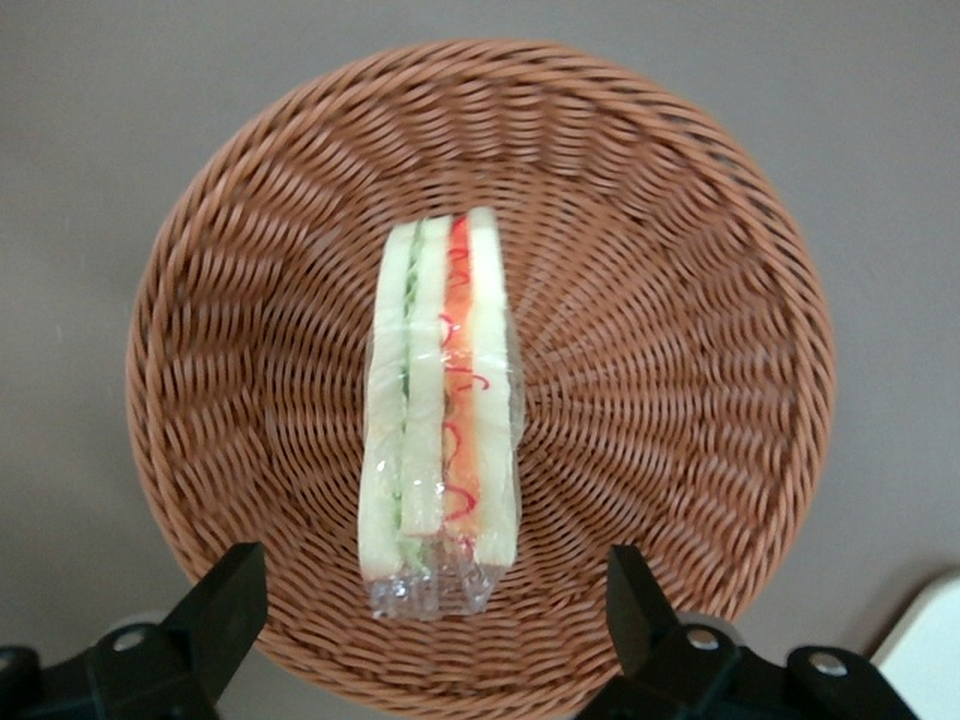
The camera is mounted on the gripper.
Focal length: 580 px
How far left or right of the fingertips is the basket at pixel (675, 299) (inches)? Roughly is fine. right by 4 in
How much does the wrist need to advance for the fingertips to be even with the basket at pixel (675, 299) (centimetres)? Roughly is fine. 12 cm
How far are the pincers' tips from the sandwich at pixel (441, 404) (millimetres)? 52 mm
